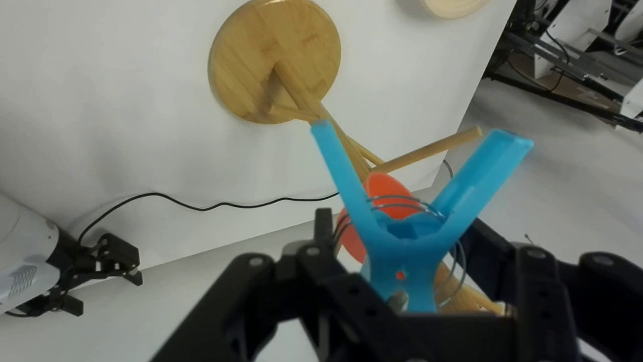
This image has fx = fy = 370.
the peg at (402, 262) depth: 14 cm
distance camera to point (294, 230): 70 cm
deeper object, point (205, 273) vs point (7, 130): point (205, 273)
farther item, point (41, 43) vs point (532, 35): point (532, 35)
